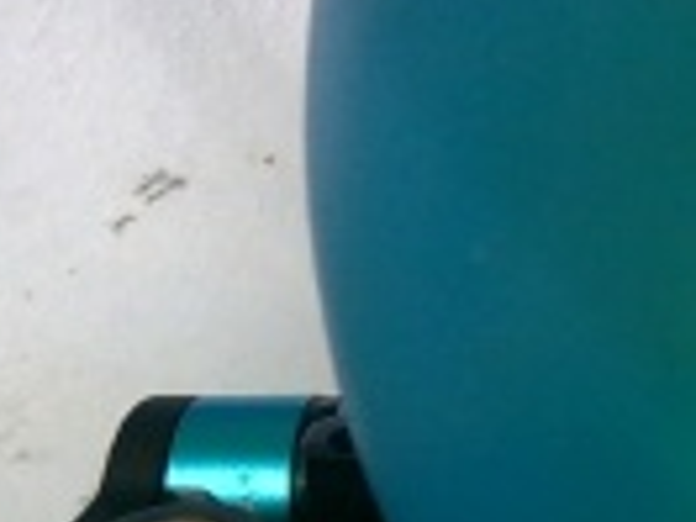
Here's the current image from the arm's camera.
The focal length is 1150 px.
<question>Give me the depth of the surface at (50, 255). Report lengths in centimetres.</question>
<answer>Around 23.1 cm.</answer>
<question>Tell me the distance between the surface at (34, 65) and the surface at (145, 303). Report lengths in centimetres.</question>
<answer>It's about 5.9 cm.</answer>
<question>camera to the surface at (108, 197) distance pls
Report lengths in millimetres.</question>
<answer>235 mm from the camera.</answer>
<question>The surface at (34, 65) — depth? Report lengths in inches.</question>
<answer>Somewhere near 9.9 in.</answer>
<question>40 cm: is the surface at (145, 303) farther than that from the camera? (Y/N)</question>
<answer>N</answer>
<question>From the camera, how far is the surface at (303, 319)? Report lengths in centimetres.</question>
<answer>Looks like 21.9 cm.</answer>
